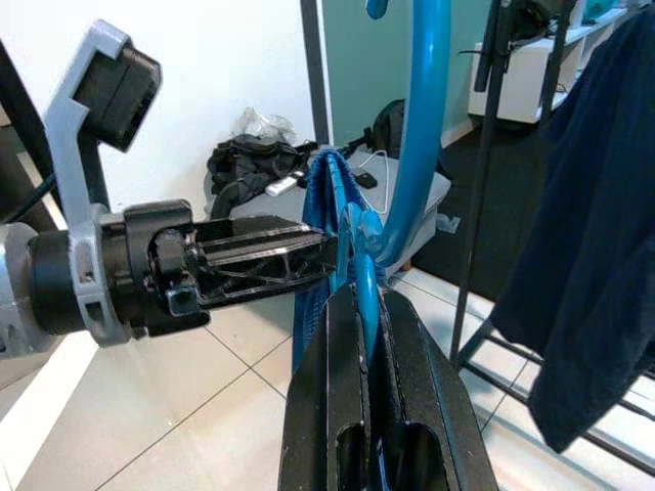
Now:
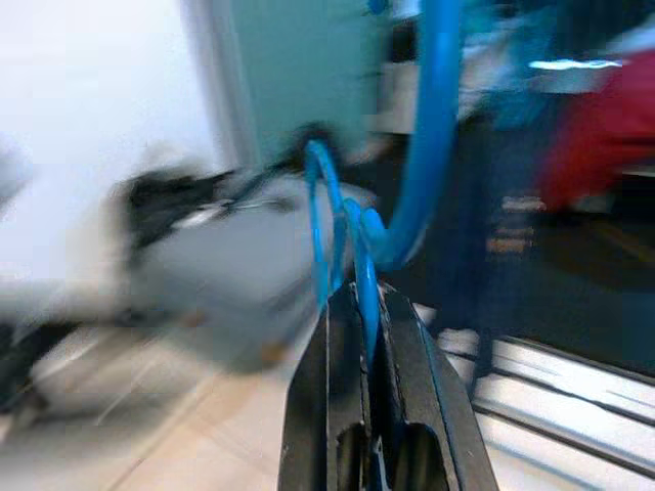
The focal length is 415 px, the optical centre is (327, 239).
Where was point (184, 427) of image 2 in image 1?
[243, 380]
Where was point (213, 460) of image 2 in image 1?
[266, 415]
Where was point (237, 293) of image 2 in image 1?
hidden
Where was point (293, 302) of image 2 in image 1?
hidden
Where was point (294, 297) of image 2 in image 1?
hidden
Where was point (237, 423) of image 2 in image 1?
hidden
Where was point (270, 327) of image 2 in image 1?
hidden
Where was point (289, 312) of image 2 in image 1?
hidden
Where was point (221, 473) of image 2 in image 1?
[273, 427]
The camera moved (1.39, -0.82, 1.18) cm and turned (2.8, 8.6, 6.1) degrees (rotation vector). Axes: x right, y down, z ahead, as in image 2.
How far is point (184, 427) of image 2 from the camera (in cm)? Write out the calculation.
Same point in image 1: (243, 380)
Lens distortion: small
With the camera's turn undone = (243, 380) rotated by (-2.8, -8.6, -6.1) degrees = (191, 421)
Disparity in x = 191 - 184 = 7 px, too small to triangulate
Estimated depth ~ 95.9 cm
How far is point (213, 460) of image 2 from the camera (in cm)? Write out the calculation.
Same point in image 1: (266, 415)
Lens distortion: small
With the camera's turn undone = (266, 415) rotated by (-2.8, -8.6, -6.1) degrees = (220, 455)
Disparity in x = 220 - 213 = 7 px, too small to triangulate
Estimated depth ~ 90.6 cm
